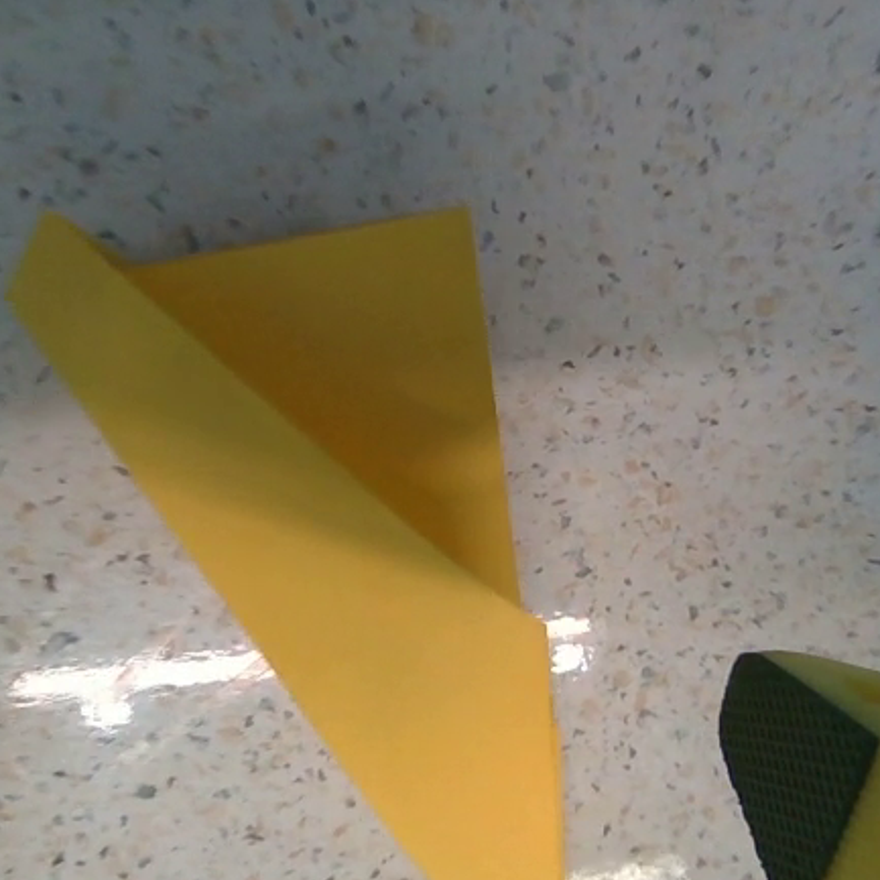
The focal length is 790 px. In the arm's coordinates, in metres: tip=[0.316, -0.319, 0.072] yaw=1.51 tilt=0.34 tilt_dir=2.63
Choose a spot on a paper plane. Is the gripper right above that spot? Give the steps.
Paper plane: at (350, 521)
Going straight down, the gripper lands at: (295, 526)
Offset right in the image ~ 0.006 m
Offset up in the image ~ 0.009 m
Image right, in the arm's axes = (cos(yaw), sin(yaw)) = (cos(1.51), sin(1.51)) = (0.061, 0.998)
Image up, in the arm's axes = (-sin(yaw), cos(yaw)) = (-0.998, 0.061)
Move = offset right * image right + offset up * image up = 0.006 * (0.061, 0.998) + 0.009 * (-0.998, 0.061) = (-0.009, 0.007) m
Goal = tip + move = (0.316, -0.319) + (-0.009, 0.007) = (0.307, -0.312) m
Length of the move = sqrt((-0.009)**2 + 0.007**2) = 0.011 m
Lined up (within 0.02 m)? 0.011 < 0.02, so yes
